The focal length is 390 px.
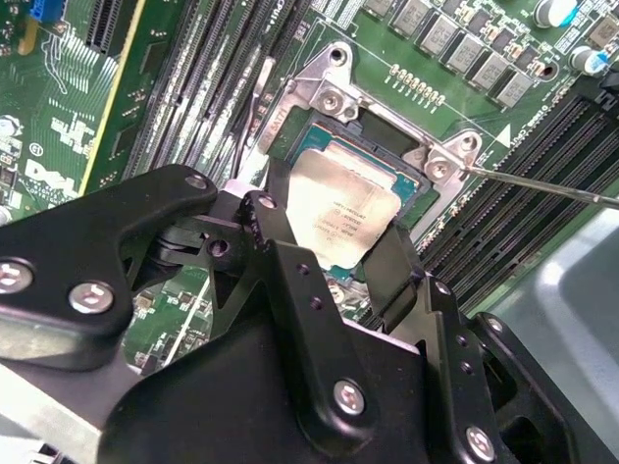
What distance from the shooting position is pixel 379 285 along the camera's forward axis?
0.144 meters

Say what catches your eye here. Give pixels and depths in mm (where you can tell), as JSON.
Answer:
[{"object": "thin lever rod", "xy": [545, 186]}, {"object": "cpu", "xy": [341, 205], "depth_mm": 148}, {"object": "open motherboard socket", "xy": [308, 144], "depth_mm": 138}]

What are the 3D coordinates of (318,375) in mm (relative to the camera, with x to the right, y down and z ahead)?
(1, 24, 64)

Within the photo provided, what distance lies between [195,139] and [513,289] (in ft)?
0.489

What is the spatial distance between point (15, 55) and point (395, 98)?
0.132 m

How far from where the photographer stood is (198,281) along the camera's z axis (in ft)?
0.592

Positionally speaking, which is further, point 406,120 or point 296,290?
point 406,120

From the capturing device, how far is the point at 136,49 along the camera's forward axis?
0.338ft

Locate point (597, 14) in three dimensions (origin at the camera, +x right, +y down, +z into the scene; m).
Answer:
(0.089, -0.067, 0.118)

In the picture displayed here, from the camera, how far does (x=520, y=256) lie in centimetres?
16.3

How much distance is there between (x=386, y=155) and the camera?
0.141 metres

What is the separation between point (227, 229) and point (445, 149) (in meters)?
0.084

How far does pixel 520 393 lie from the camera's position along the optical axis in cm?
9.8

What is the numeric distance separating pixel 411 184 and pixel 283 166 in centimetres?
4.8

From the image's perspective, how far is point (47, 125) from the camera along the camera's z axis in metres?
0.144

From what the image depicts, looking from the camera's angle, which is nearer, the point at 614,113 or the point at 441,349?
the point at 441,349

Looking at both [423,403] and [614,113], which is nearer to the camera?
[423,403]

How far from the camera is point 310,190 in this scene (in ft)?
0.478
